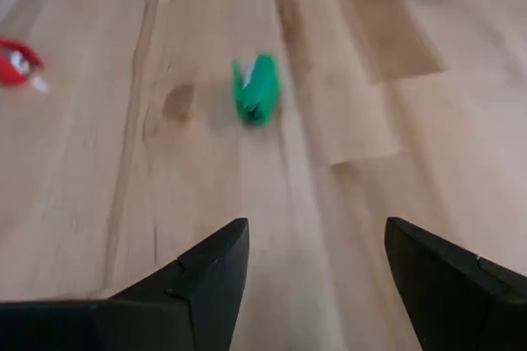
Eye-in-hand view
- How far forward must the end effector still travel before its fingertips come level with the red stapler at pixel (9,57)?
A) 20.8 cm B) 12.1 cm
- B) 12.1 cm
- Compared with the jaws, is the red stapler at pixel (9,57) on the left or the right?
A) right B) left
- B) left
- In the image from the wrist camera, what shift lines the gripper up on the green stapler at pixel (256,88)?
A) right by 2.9 cm, down by 4.1 cm B) left by 2.9 cm, up by 4.1 cm C) left by 2.9 cm, down by 4.1 cm D) right by 2.9 cm, up by 4.1 cm
- B) left by 2.9 cm, up by 4.1 cm
- vertical offset, wrist-cam image, gripper line to the red stapler at pixel (9,57)
A) up by 5.7 cm B) down by 5.7 cm
- A) up by 5.7 cm
